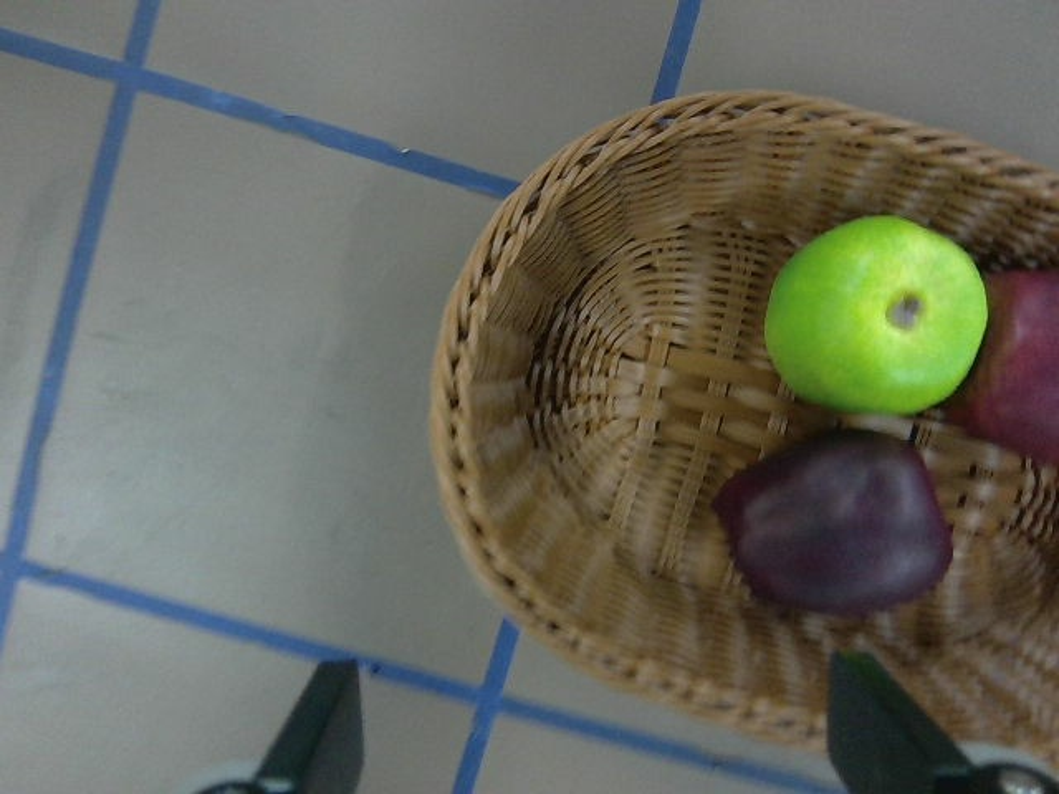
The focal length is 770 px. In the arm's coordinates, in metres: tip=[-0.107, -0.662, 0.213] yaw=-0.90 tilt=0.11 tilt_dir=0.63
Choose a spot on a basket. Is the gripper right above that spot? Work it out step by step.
Basket: at (604, 387)
Spot straight below the gripper: (560, 525)
Offset right in the image: about 0.021 m
Offset up in the image: about 0.061 m
Image right, in the arm's axes = (cos(yaw), sin(yaw)) = (cos(-0.90), sin(-0.90)) = (0.622, -0.783)
Image up, in the arm's axes = (-sin(yaw), cos(yaw)) = (0.783, 0.622)
Move = offset right * image right + offset up * image up = 0.021 * (0.622, -0.783) + 0.061 * (0.783, 0.622) = (0.061, 0.021) m
Goal = tip + move = (-0.107, -0.662) + (0.061, 0.021) = (-0.046, -0.641) m
Distance to move = sqrt(0.061^2 + 0.021^2) = 0.065 m
Lined up (within 0.02 m)? 0.065 >= 0.02, so no
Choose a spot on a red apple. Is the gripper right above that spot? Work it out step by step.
Red apple: at (1005, 404)
Spot straight below the gripper: (560, 525)
Offset right in the image: about 0.167 m
Offset up in the image: about 0.051 m
Image right, in the arm's axes = (cos(yaw), sin(yaw)) = (cos(-0.90), sin(-0.90)) = (0.622, -0.783)
Image up, in the arm's axes = (-sin(yaw), cos(yaw)) = (0.783, 0.622)
Move = offset right * image right + offset up * image up = 0.167 * (0.622, -0.783) + 0.051 * (0.783, 0.622) = (0.144, -0.099) m
Goal = tip + move = (-0.107, -0.662) + (0.144, -0.099) = (0.037, -0.761) m
Distance to move = sqrt(0.144^2 + (-0.099)^2) = 0.175 m
Lined up (within 0.02 m)? 0.175 >= 0.02, so no
